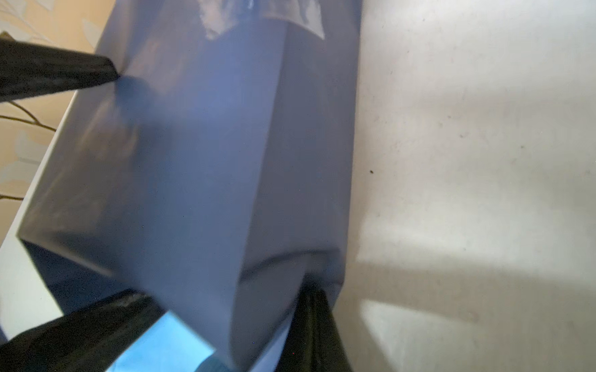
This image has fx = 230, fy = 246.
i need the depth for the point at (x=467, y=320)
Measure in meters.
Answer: roughly 0.076 meters
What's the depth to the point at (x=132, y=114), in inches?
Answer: roughly 3.5 inches
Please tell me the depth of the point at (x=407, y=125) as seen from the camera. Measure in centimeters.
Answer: roughly 10.0 centimeters
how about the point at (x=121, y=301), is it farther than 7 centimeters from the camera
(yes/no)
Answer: yes
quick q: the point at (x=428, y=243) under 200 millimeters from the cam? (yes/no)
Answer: yes
